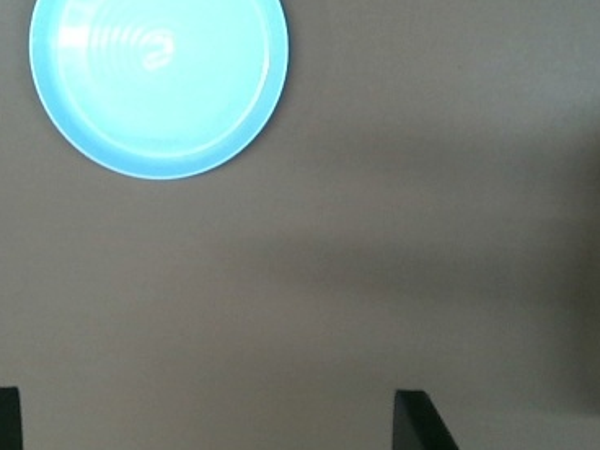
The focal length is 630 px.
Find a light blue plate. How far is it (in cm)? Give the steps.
Pixel: (160, 33)
Opposite edges: (31, 47), (287, 47)
Size in pixels = 287 - 31 = 256 px
Real size ≈ 18.3 cm
Depth = focal length × real size / size in pixels = 630 × 18.3 / 256 = 45.0 cm
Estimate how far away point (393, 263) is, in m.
0.49
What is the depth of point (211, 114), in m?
0.47
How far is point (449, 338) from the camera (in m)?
0.51
